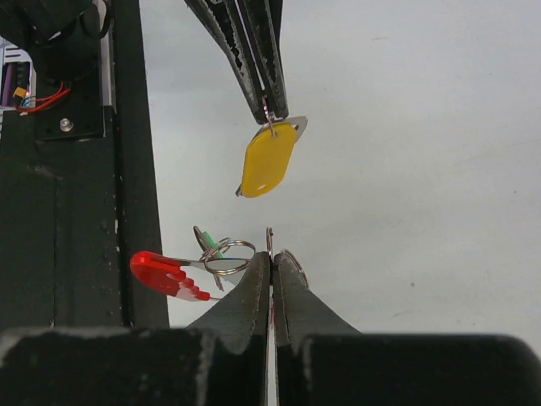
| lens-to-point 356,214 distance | 43 cm |
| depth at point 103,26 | 47 cm |
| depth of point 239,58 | 14 cm |
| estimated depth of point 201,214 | 42 cm |
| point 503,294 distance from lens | 40 cm |
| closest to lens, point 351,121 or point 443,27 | Point 351,121 |
